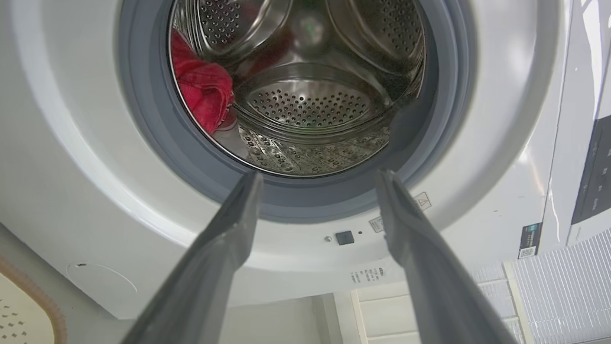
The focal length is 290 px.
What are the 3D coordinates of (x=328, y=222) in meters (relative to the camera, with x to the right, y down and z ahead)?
(0.031, 0.068, 0.394)

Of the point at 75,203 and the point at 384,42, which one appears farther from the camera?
the point at 384,42

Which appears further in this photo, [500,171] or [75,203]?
[75,203]

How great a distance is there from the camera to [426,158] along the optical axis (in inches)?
12.63

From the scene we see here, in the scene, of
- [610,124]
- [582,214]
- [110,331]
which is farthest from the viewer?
[110,331]

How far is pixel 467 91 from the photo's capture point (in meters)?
0.277

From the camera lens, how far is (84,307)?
20.74 inches

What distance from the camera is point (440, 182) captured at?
340mm

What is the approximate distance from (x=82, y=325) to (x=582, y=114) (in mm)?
778

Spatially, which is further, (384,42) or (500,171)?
(384,42)

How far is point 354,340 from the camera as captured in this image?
2257 millimetres

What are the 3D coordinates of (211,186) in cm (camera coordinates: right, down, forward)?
(-11.5, 1.8, 36.7)

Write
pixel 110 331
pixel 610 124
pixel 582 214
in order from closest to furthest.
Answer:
pixel 610 124 < pixel 582 214 < pixel 110 331

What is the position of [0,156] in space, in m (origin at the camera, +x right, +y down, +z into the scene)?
(-0.355, -0.018, 0.342)

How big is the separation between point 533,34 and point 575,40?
0.118 feet

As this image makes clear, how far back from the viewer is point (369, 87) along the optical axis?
0.670 meters

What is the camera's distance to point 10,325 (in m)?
0.349

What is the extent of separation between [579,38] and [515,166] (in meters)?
0.134

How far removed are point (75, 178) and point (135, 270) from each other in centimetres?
16.9

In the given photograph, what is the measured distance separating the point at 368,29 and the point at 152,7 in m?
0.457

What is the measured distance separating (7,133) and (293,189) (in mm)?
329

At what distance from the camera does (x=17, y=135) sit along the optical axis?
32.2cm

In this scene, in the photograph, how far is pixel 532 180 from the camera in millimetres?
310
